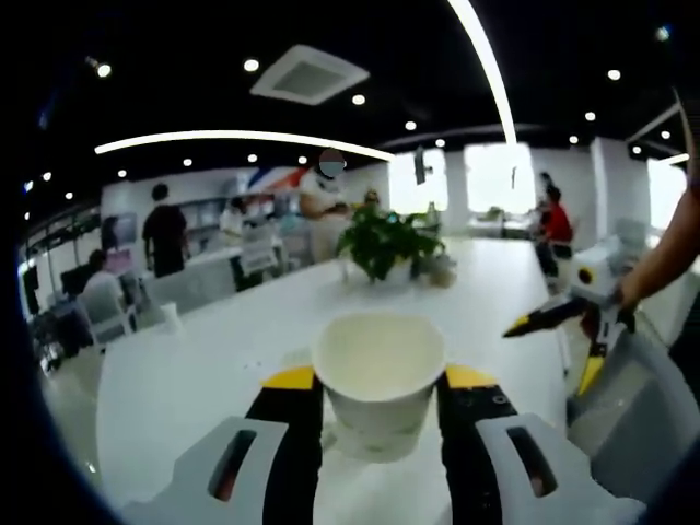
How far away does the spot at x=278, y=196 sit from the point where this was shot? around 587.5 cm
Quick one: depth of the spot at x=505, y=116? around 262.2 cm
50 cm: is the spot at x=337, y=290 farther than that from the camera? yes
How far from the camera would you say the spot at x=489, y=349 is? around 44.9 cm
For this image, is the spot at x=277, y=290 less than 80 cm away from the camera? no
